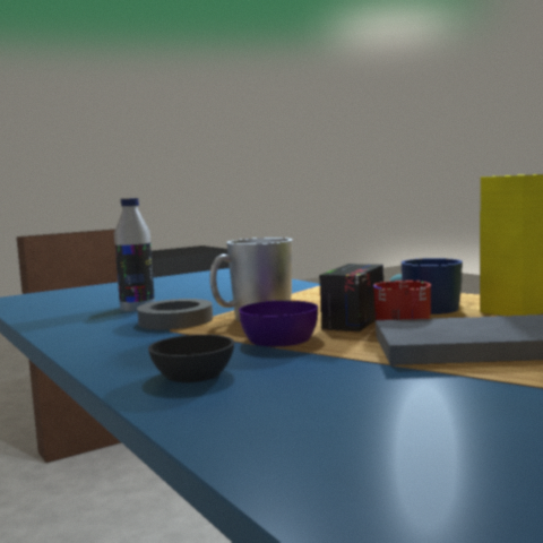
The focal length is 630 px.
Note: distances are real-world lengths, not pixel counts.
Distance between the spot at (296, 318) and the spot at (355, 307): 10.4 cm
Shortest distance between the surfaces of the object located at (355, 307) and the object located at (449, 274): 3.8 cm
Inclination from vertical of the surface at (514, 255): 0°
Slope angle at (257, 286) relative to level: 87°
